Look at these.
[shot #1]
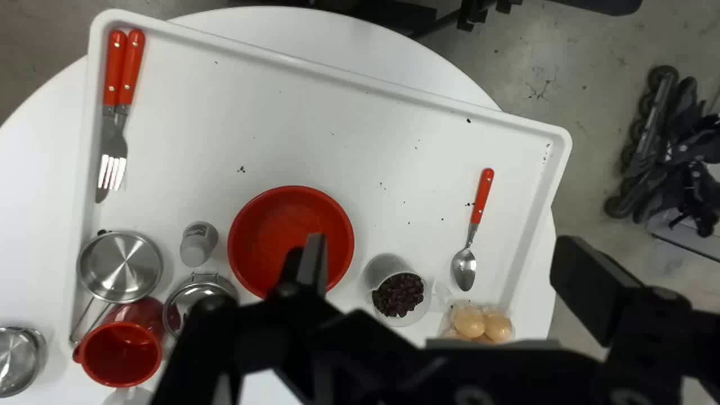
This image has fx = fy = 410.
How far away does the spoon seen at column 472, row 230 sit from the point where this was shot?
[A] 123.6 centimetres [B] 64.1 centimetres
B
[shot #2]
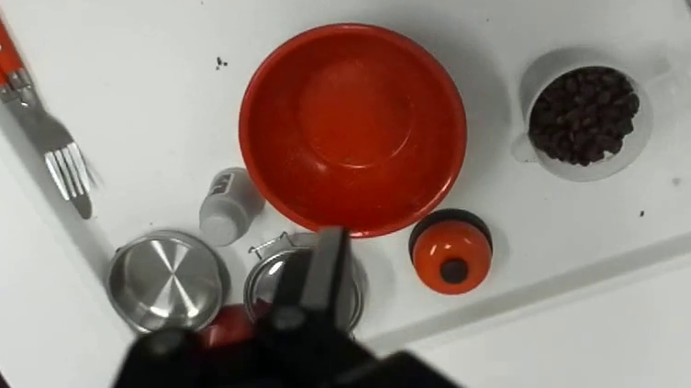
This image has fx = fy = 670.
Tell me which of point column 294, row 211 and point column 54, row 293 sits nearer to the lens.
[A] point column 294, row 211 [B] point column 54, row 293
A
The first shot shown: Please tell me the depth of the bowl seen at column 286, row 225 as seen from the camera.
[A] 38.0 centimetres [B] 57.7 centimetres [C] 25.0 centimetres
B
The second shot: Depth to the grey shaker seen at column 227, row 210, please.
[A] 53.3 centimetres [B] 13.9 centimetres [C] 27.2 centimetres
A
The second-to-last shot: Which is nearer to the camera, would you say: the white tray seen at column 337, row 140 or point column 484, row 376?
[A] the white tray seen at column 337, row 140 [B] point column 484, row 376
B
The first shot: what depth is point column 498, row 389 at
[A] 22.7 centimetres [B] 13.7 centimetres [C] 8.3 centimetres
C
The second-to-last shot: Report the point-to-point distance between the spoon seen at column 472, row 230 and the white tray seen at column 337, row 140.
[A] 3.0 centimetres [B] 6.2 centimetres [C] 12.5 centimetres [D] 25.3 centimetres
D
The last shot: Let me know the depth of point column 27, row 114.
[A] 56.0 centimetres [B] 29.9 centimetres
A
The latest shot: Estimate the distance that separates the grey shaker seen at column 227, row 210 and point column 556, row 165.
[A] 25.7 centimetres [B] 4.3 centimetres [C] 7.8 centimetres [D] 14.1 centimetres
A
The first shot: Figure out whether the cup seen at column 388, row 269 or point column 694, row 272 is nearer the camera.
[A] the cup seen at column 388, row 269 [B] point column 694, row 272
A
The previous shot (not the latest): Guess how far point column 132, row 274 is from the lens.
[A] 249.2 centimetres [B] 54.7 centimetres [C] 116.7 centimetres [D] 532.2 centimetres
B
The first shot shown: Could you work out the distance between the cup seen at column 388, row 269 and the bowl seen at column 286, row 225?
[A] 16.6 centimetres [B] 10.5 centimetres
A
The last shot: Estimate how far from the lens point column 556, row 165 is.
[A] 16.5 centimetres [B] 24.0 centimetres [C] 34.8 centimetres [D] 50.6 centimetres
D
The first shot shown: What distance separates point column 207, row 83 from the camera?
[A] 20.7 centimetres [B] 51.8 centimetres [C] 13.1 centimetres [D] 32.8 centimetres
B
